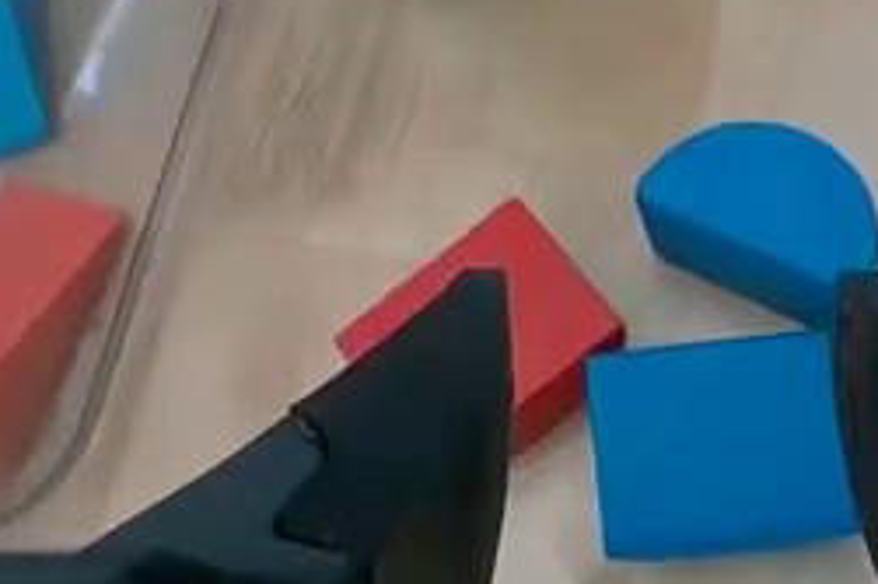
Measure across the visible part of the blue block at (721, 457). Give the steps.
Real span ≈ 2.9 cm
Opposite edges: (709, 345), (731, 550)
Apparent span = √((731 − 709)² + (550 − 345)²) = 206 px
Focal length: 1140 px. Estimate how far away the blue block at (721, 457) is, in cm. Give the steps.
Distance from the camera = focal length × real span / apparent span = 1140 × 2.9 / 206 = 16.0 cm
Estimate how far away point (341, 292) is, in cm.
20.7
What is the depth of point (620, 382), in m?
0.169
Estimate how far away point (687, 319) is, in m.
0.194
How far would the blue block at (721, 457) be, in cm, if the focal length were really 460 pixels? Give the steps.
Distance from the camera = focal length × real span / apparent span = 460 × 2.9 / 206 = 6.5 cm
